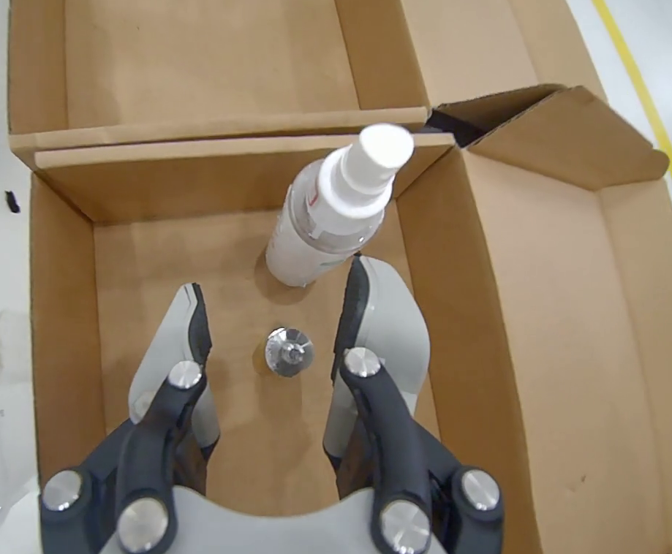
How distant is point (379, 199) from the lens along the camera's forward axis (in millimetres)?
122

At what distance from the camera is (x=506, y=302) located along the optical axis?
193mm

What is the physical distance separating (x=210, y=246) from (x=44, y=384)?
11.7 centimetres

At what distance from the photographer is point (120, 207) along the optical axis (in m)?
0.187

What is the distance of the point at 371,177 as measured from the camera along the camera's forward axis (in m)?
0.107

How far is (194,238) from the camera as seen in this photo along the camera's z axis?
0.216m

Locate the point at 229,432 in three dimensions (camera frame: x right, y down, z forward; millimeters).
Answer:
(-65, 94, 200)

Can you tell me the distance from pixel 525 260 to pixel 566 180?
11.2 centimetres

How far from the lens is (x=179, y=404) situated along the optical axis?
76mm

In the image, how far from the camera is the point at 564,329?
22.6 centimetres

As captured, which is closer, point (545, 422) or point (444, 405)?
point (545, 422)

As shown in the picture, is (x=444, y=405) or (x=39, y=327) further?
(x=444, y=405)

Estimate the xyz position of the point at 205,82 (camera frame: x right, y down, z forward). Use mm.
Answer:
(-92, -137, 237)

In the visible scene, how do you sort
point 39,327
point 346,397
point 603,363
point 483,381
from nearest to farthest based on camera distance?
point 346,397 → point 39,327 → point 483,381 → point 603,363

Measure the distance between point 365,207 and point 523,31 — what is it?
36.3 cm

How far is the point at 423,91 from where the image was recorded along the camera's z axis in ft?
0.665

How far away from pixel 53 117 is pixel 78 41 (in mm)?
80

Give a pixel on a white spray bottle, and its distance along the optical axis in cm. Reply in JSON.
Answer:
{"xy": [334, 207], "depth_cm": 12.0}
